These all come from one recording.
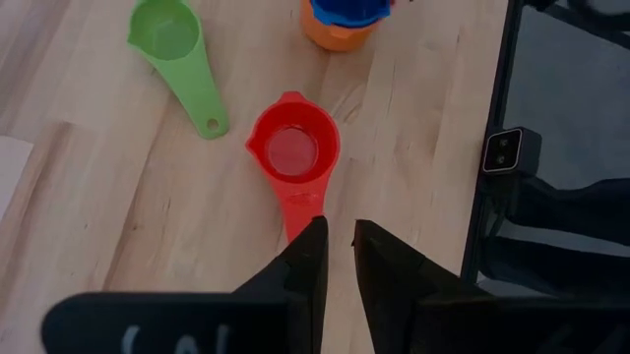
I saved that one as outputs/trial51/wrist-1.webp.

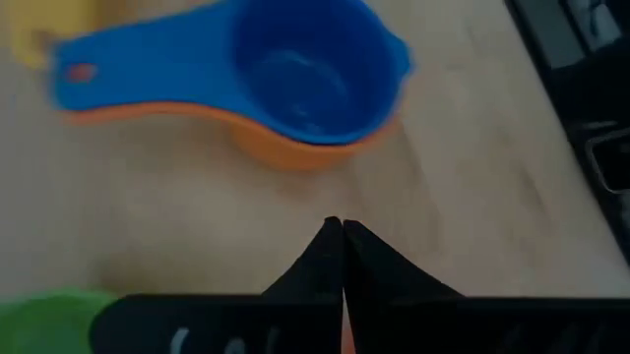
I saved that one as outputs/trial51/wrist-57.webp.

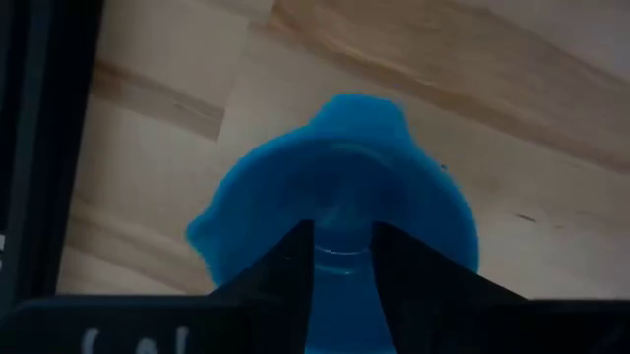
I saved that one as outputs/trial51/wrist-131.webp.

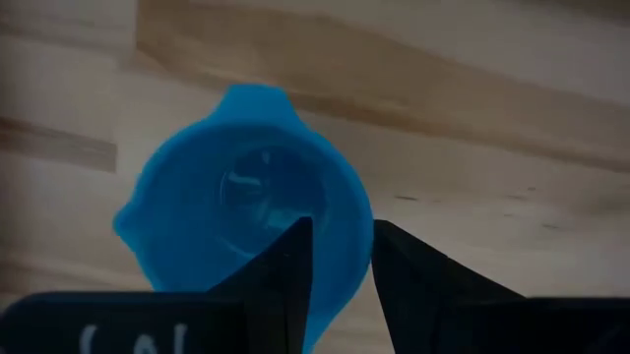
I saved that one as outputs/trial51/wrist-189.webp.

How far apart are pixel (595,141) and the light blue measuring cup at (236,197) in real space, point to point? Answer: 5.5 inches
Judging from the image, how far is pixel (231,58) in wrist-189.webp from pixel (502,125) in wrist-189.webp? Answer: 4.1 inches
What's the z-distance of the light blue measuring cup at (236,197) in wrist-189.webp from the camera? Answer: 5.1 inches
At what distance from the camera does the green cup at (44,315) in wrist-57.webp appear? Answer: 4.6 inches
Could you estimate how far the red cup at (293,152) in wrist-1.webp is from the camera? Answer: 12.4 inches
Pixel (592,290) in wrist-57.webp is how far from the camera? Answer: 9.0 inches
